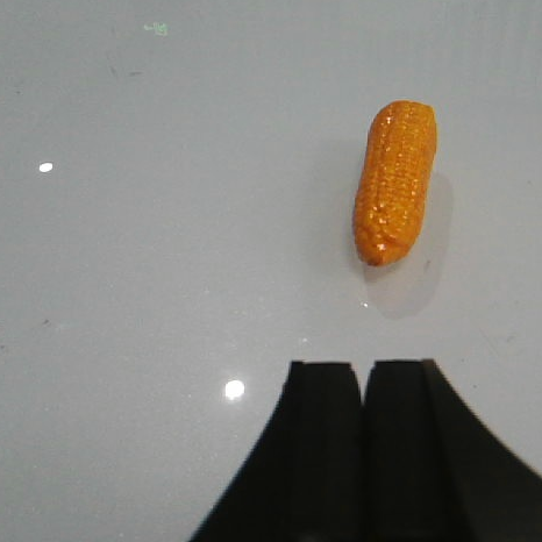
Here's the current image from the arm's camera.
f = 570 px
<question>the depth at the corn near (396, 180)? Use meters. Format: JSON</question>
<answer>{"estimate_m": 0.312}</answer>
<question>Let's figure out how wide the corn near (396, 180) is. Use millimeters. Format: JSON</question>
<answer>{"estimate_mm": 39}</answer>
